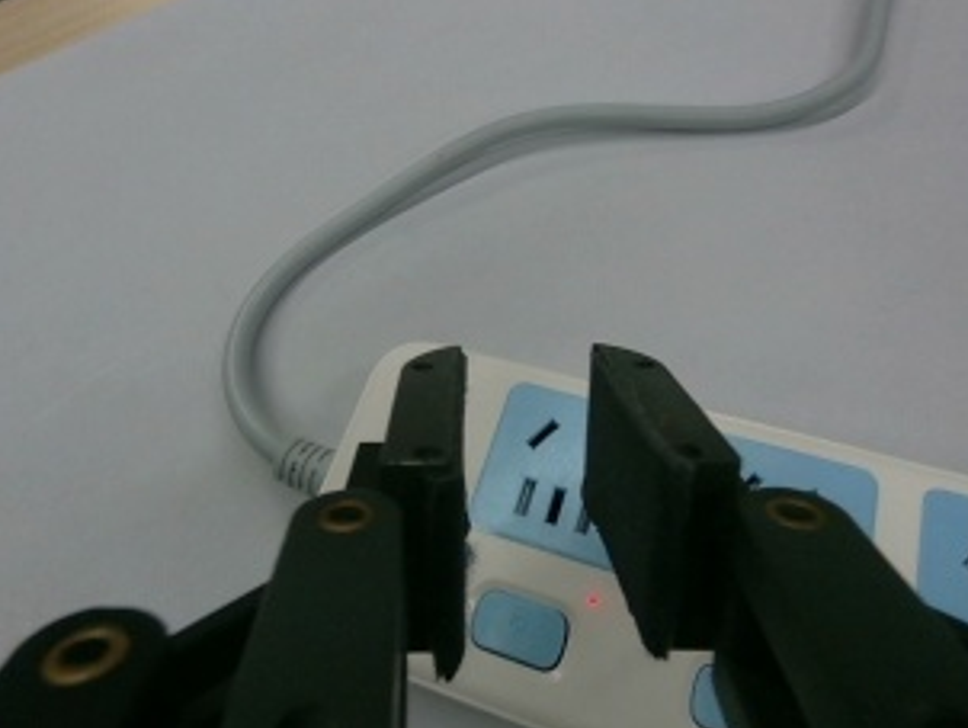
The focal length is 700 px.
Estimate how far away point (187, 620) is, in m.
0.171
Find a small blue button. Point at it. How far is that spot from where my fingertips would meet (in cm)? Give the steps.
Where the fingertips would meet: pixel (530, 402), depth ≈ 11.4 cm
Small blue button: pixel (520, 630), depth ≈ 13.2 cm
Ahead = object depth − fingertip depth = 13.2 − 11.4 = 1.8 cm
Right of the fingertips ≈ 0.0 cm
Down from the fingertips ≈ 4.5 cm
Straight-line distance = √(ahead² + right² + down²) = √(1.8² + 0.0² + 4.5²) = 4.8 cm
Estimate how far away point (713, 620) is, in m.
0.078
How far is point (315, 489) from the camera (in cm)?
16.3
